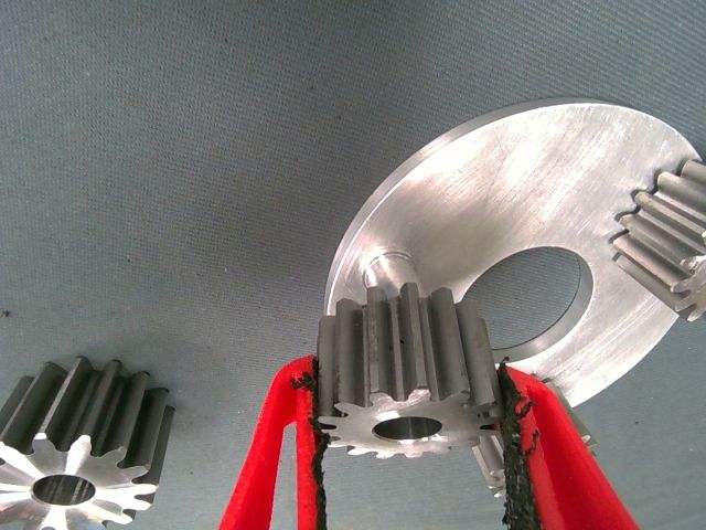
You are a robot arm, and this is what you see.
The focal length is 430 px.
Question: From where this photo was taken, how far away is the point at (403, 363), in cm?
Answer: 8.4

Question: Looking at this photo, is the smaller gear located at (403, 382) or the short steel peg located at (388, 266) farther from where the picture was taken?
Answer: short steel peg

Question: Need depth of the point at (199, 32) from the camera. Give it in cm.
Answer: 9.6

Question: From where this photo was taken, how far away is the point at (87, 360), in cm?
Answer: 13.8

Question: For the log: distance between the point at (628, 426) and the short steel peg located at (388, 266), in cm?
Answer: 18.1

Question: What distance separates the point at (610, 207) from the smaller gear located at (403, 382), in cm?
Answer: 9.3

